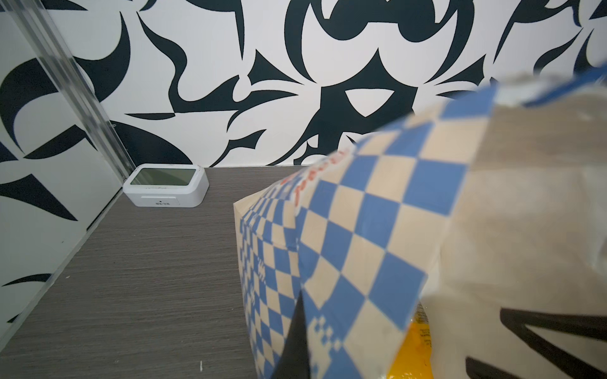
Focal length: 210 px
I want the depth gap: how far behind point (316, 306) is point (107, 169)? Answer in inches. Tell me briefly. About 16.5 inches further away.
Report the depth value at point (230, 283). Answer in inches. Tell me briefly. That's 12.8 inches.
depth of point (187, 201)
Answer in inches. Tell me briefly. Approximately 16.5 inches.
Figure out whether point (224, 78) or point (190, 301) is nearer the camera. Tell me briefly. The closer one is point (190, 301).
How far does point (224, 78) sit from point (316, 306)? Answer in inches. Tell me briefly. The distance is about 19.0 inches.
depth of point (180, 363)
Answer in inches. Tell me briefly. Close to 10.0 inches.
